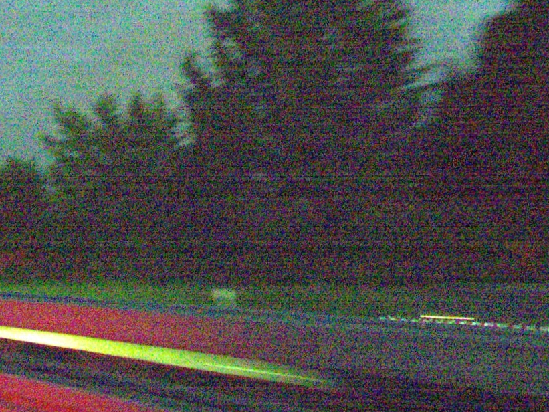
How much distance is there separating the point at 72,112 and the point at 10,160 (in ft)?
20.0

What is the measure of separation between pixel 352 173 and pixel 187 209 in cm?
795

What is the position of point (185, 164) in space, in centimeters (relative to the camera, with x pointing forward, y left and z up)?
(2760, 375, 165)

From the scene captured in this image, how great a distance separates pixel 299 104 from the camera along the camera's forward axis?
25.2 m

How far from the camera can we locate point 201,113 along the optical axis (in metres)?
25.5

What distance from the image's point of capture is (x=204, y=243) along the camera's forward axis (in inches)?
1070

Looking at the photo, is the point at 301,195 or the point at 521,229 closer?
the point at 521,229

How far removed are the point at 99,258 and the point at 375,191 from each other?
14.5 m

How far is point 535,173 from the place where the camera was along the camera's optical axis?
63.1 ft

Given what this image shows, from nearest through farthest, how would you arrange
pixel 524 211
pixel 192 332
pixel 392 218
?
pixel 192 332, pixel 524 211, pixel 392 218

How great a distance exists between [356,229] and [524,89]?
6929mm

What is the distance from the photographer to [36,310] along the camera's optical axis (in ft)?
67.0

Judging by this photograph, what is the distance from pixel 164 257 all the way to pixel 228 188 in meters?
4.32

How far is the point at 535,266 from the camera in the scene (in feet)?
66.2

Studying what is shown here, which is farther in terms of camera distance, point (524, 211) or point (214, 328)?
point (524, 211)

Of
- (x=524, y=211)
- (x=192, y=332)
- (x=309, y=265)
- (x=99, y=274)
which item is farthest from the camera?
(x=99, y=274)

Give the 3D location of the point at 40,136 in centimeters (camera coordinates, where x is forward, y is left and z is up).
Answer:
(3255, 1174, 341)

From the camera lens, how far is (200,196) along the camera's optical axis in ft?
89.4

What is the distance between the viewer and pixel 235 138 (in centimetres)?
2695

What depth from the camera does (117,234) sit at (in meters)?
32.3

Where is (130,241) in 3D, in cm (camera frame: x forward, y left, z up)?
(2969, 657, -158)

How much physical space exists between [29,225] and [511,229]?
937 inches

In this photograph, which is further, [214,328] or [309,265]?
[309,265]
